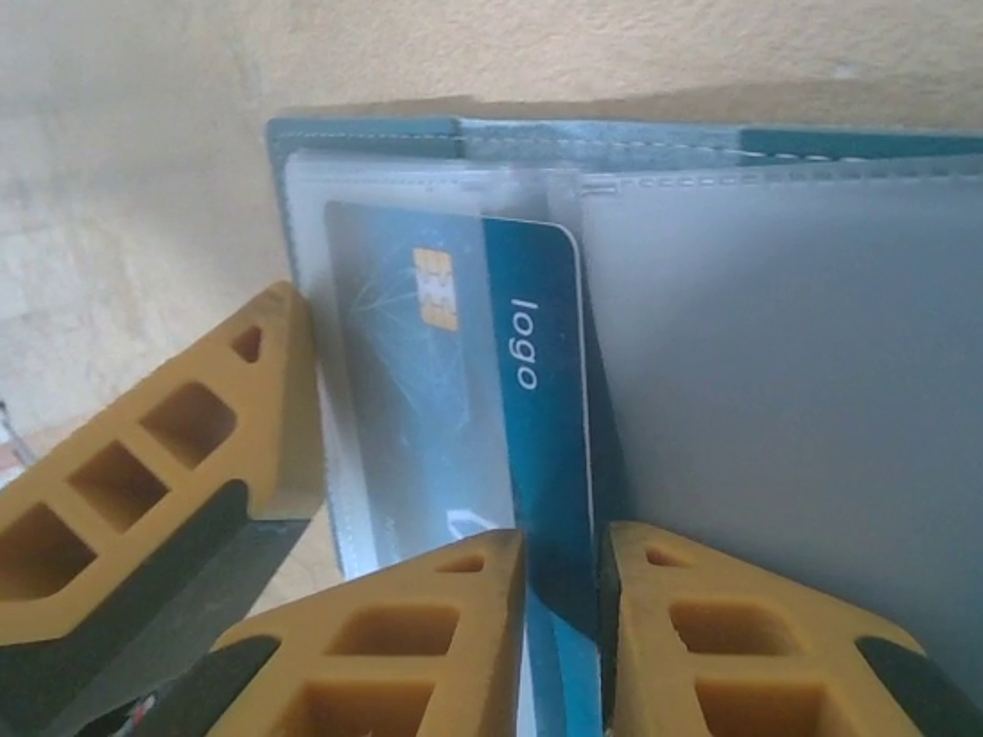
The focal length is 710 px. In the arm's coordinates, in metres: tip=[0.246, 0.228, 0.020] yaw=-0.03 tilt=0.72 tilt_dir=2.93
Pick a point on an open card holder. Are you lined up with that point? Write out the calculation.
Open card holder: at (854, 413)
Going straight down, the gripper lands at: (582, 546)
Offset right in the picture ≈ 0.030 m
Offset up in the picture ≈ 0.029 m
Picture right, in the arm's axes = (cos(yaw), sin(yaw)) = (cos(-0.03), sin(-0.03)) = (1.000, -0.030)
Picture up, in the arm's axes = (-sin(yaw), cos(yaw)) = (0.030, 1.000)
Move = offset right × picture right + offset up × picture up = 0.030 × (1.000, -0.030) + 0.029 × (0.030, 1.000) = (0.031, 0.028) m
Goal = tip + move = (0.246, 0.228) + (0.031, 0.028) = (0.277, 0.256) m
Distance to move = √(0.031² + 0.028²) = 0.042 m
Lined up (within 0.02 m)? 0.042 ≥ 0.02, so no
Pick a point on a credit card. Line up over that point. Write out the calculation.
Credit card: at (463, 397)
Going straight down, the gripper lands at: (582, 546)
Offset right in the picture ≈ -0.024 m
Offset up in the picture ≈ 0.013 m
Picture right, in the arm's axes = (cos(yaw), sin(yaw)) = (cos(-0.03), sin(-0.03)) = (1.000, -0.030)
Picture up, in the arm's axes = (-sin(yaw), cos(yaw)) = (0.030, 1.000)
Move = offset right × picture right + offset up × picture up = -0.024 × (1.000, -0.030) + 0.013 × (0.030, 1.000) = (-0.024, 0.014) m
Goal = tip + move = (0.246, 0.228) + (-0.024, 0.014) = (0.222, 0.242) m
Distance to move = √((-0.024)² + 0.014²) = 0.028 m
Lined up before moving (within 0.02 m)? 0.028 ≥ 0.02, so no
